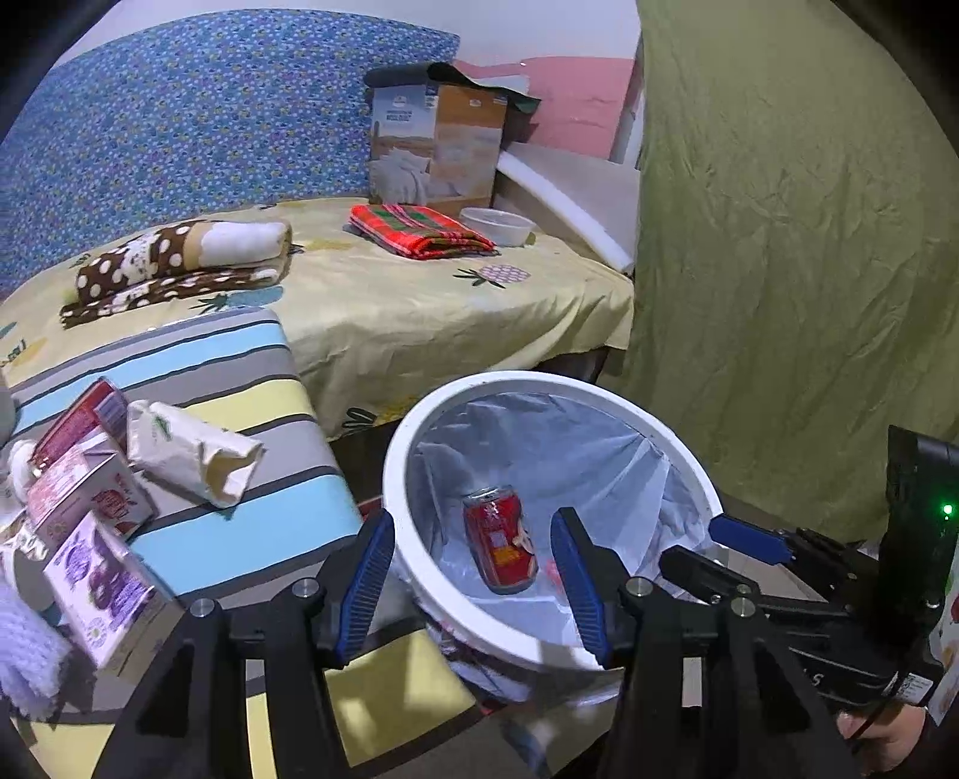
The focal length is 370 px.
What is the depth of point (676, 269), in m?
0.774
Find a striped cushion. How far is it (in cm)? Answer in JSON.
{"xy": [240, 534], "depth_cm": 15.7}
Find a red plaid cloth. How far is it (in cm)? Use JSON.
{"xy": [419, 229], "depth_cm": 77.1}
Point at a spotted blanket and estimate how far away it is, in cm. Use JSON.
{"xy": [180, 259], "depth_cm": 44.2}
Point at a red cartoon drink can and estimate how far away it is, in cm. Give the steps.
Position in the image: (501, 539)
Endpoints: (470, 550), (527, 535)
Size in pixels = sqrt((527 - 470)^2 + (550 - 535)^2) = 59 px
Physical size: about 5.1 cm
Depth = focal length * physical size / size in pixels = 370 * 5.1 / 59 = 32.0 cm
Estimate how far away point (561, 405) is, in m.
0.318
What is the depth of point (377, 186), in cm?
112.6
